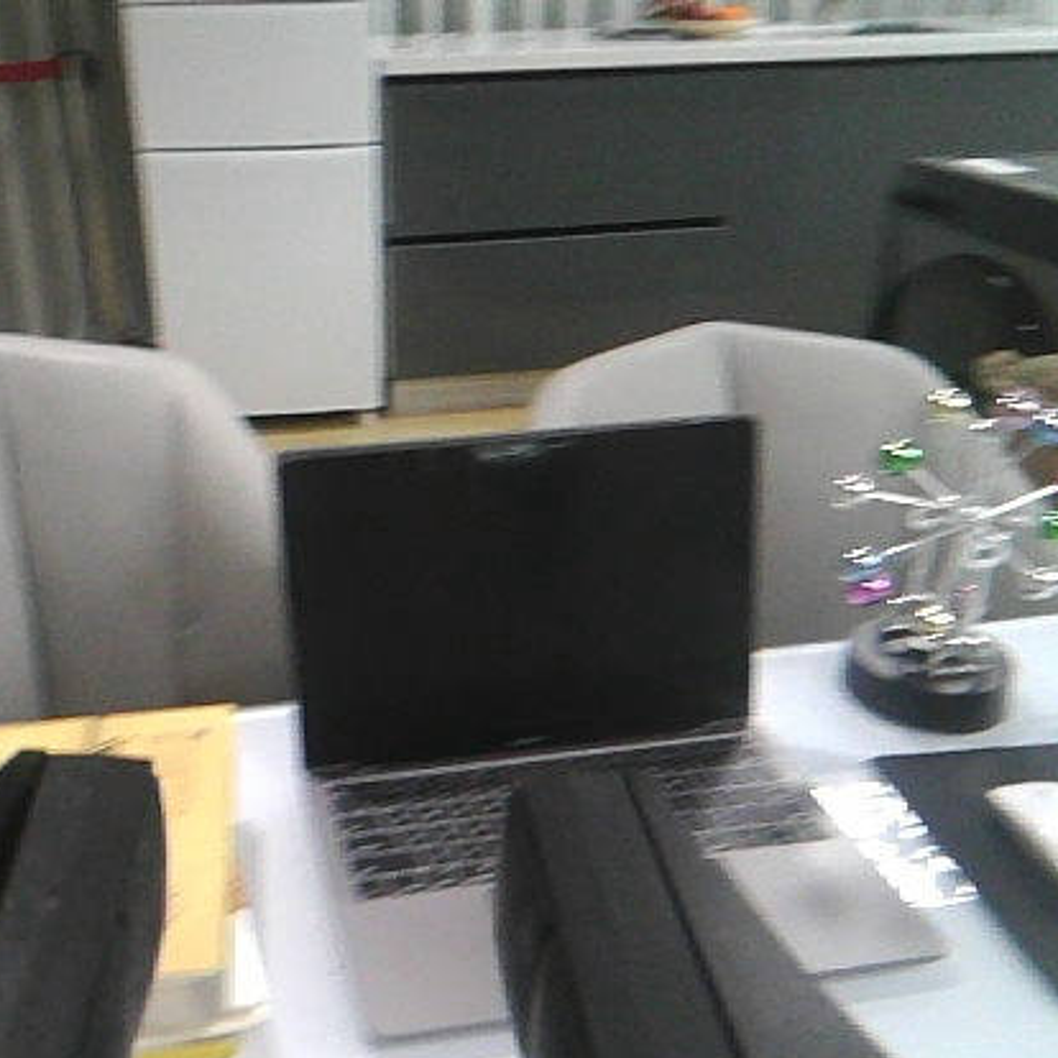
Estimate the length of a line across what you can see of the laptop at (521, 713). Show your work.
Actual size ~ 28.9 cm
Edge pixels: (306, 754), (748, 671)
Size in pixels = sqrt((748 - 306)**2 + (754 - 671)**2) = 450 px
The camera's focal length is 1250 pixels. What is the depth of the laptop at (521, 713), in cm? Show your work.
Distance from the camera = focal length * actual size / size in pixels = 1250 * 28.9 / 450 = 80.3 cm
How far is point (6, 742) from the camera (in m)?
0.720
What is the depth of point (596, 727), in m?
0.801
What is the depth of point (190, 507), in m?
1.059
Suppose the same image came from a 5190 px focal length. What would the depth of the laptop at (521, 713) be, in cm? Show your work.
Distance from the camera = focal length * actual size / size in pixels = 5190 * 28.9 / 450 = 333.3 cm
